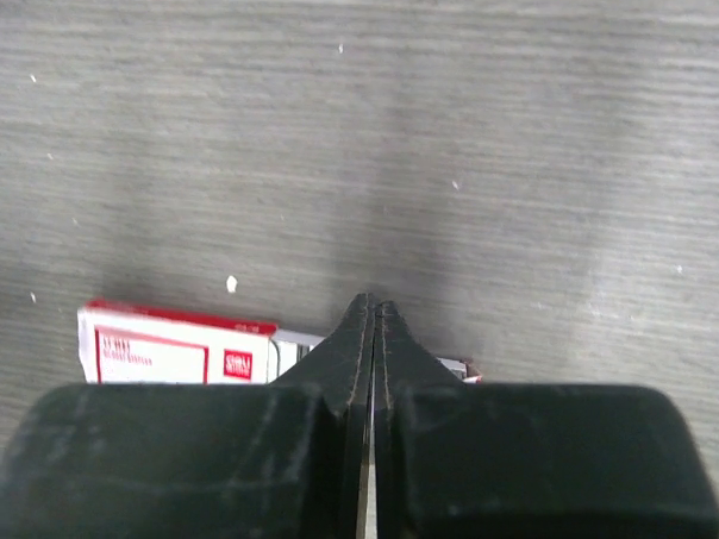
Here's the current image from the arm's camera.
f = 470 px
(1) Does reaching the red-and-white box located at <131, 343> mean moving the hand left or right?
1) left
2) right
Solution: 1) left
